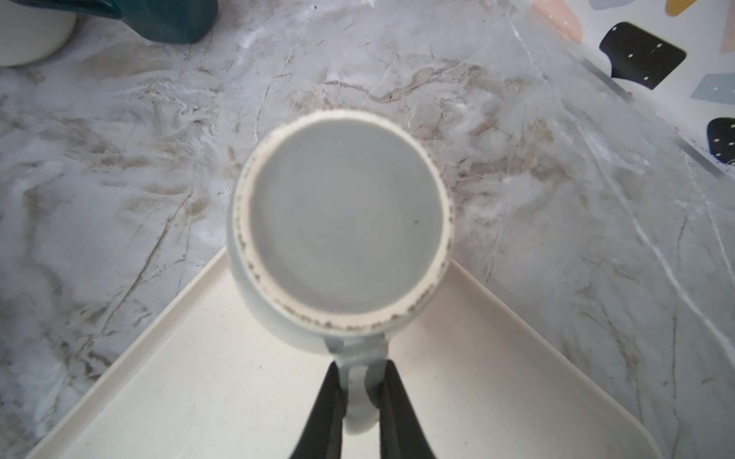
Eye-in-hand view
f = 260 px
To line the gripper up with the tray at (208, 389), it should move 88 millimetres left and 53 millimetres down.
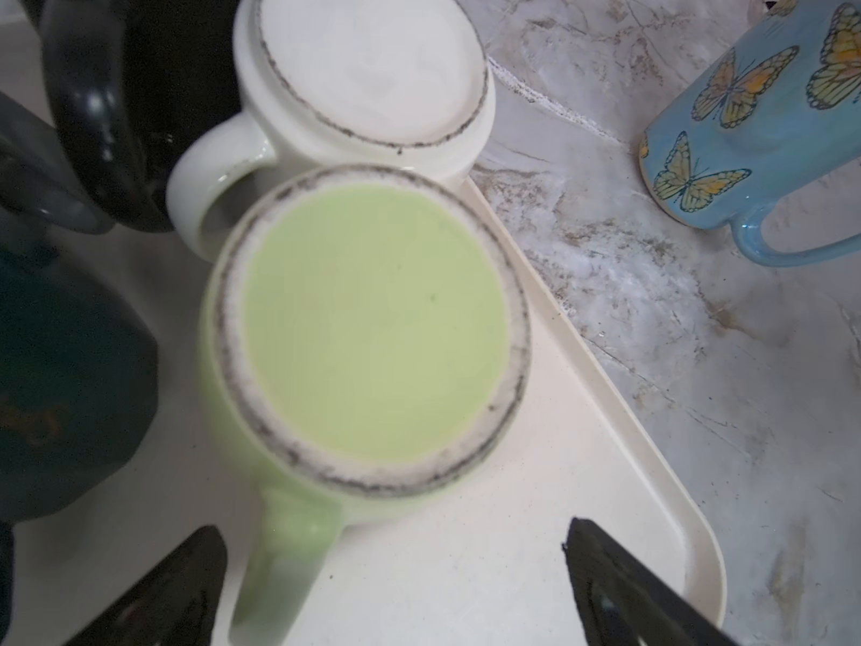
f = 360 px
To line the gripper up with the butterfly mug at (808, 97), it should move 189 millimetres right and 105 millimetres up.
